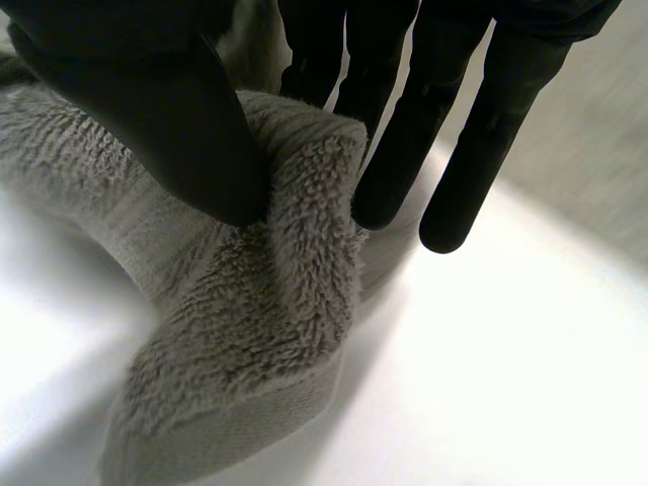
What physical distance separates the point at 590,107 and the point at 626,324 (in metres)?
0.336

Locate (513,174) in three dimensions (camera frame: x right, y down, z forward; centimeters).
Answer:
(31.9, -10.7, 65.6)

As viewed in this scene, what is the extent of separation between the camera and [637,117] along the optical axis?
0.560 meters

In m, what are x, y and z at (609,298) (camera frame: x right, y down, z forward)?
(0.332, 0.067, 0.455)

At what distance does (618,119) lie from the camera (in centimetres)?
57.1

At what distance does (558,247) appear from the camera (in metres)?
0.531

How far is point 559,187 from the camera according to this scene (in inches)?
24.88

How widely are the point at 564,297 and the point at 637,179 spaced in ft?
1.081

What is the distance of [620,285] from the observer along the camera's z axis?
0.528 meters

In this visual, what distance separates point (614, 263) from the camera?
627mm

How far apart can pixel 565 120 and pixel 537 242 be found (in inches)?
9.13

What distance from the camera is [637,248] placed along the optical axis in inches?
24.01

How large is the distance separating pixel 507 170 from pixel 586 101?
0.468 feet

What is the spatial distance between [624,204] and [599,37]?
0.798 ft

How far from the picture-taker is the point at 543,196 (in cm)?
64.7

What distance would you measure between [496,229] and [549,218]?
257 millimetres

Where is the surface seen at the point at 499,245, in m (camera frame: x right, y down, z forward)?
(0.189, 0.006, 0.419)

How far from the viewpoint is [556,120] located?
60.5cm
